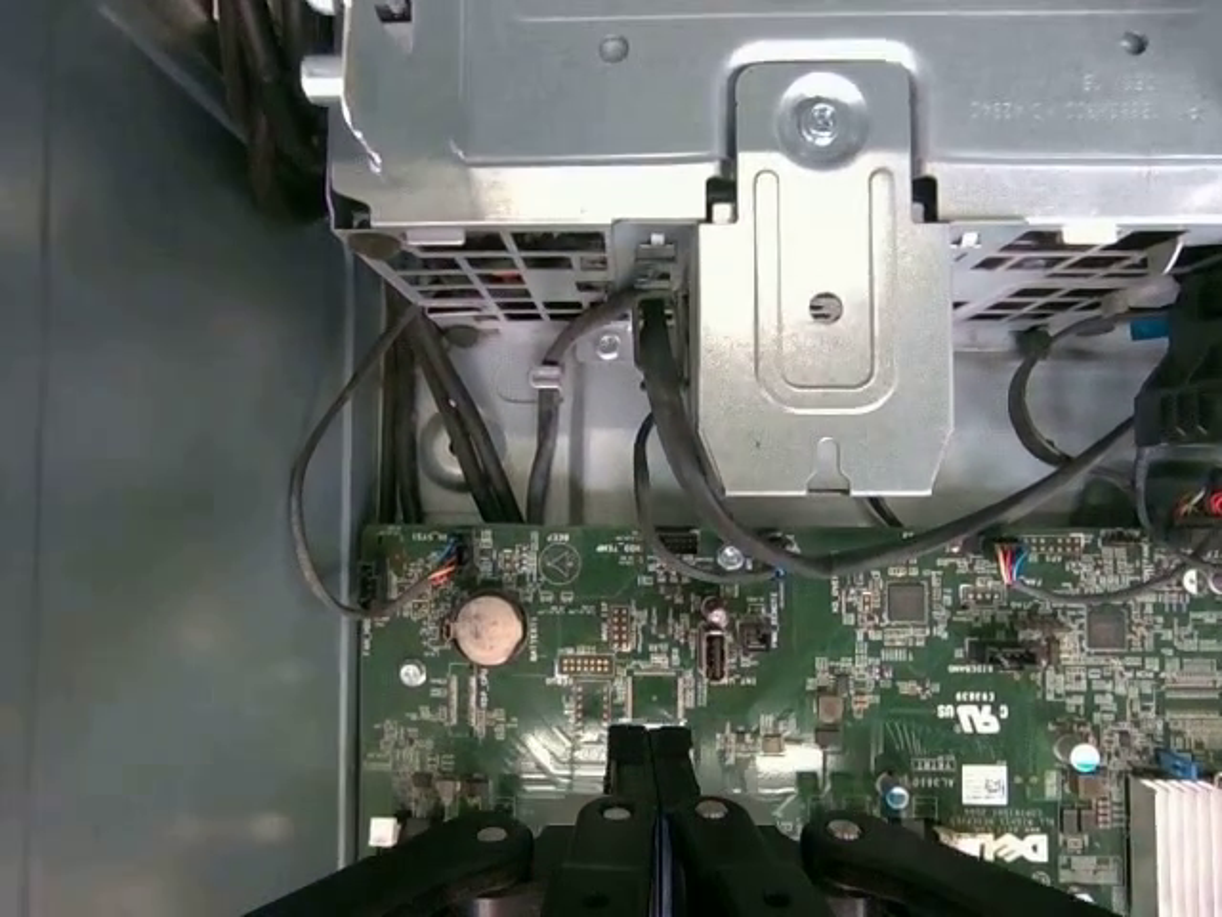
The coin battery located at [487, 625] — how wide is it in reality? (Unit: centimeters) No need to be exact.
About 2 cm, judging by the image.
Distance between the grey metal drive cage located at [820, 287] and the coin battery located at [487, 625] please
(Unit: centimeters) No need to be exact.
approx 13 cm
What's nearer the camera in this picture, the grey metal drive cage located at [820, 287] or the coin battery located at [487, 625]?
The grey metal drive cage is in front.
